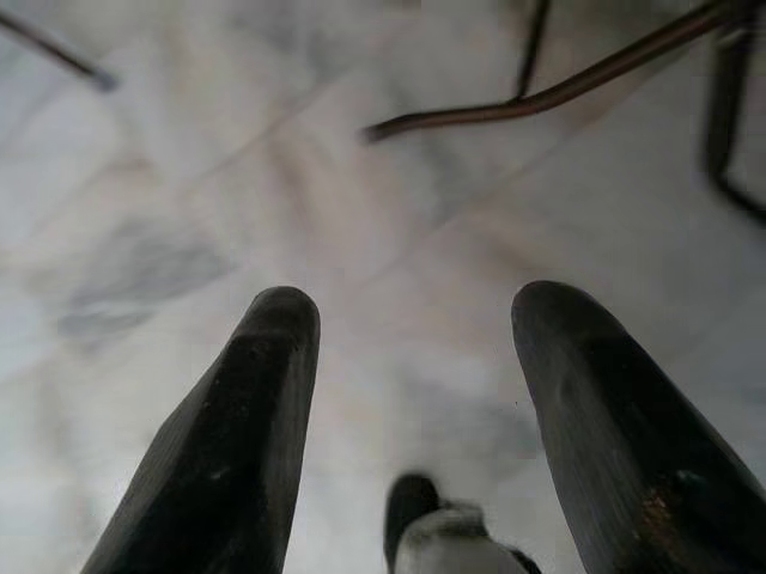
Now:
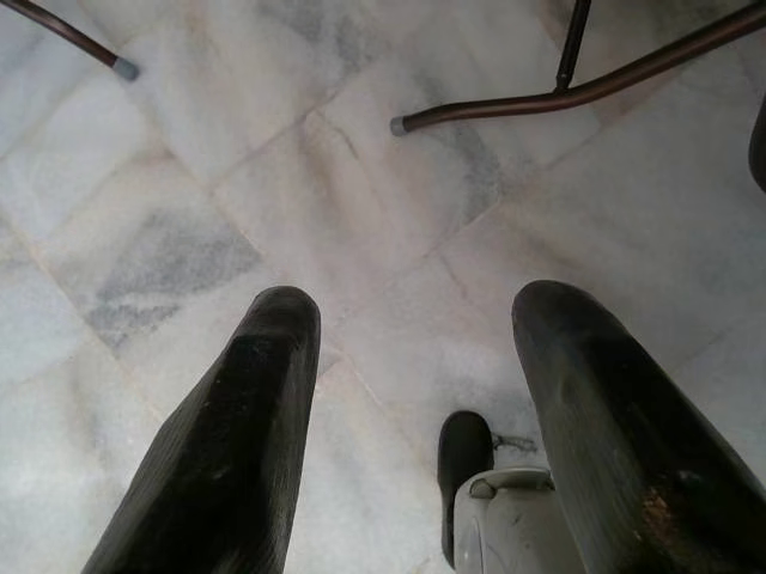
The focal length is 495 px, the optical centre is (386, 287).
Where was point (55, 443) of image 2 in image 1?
[24, 451]
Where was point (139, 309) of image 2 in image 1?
[111, 316]
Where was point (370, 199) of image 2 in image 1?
[341, 206]
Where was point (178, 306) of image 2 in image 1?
[151, 313]
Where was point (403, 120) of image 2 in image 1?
[374, 128]
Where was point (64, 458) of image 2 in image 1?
[32, 466]
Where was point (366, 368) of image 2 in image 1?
[337, 373]
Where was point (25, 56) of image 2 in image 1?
[1, 67]
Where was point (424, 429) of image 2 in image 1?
[393, 433]
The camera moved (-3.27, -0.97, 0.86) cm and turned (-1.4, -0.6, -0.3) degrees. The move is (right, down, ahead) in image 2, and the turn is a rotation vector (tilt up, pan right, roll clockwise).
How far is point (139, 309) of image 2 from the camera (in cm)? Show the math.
Match in image 1: (111, 316)
Lens distortion: small
With the camera's turn undone = (111, 316) rotated by (1.4, 0.6, 0.3) degrees = (118, 302)
Parallax in x = 118 - 139 = -21 px
Pixels from centre = 118 - 386 = -268 px
Depth = (focal length × move right - pixels from centre × move ahead) / parallax = (495 × (-3.27) - (-268) × 0.86) / (-21) = (-1618.65 - (-230.48)) / (-21) = -1388.17 / (-21) = 66.1 cm
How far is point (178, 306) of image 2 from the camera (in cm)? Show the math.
Match in image 1: (151, 313)
Lens distortion: small
With the camera's turn undone = (151, 313) rotated by (1.4, 0.6, 0.3) degrees = (157, 300)
Parallax in x = 157 - 178 = -21 px
Pixels from centre = 157 - 386 = -229 px
Depth = (focal length × move right - pixels from centre × move ahead) / parallax = (495 × (-3.27) - (-229) × 0.86) / (-21) = (-1618.65 - (-196.94)) / (-21) = -1421.71 / (-21) = 67.7 cm
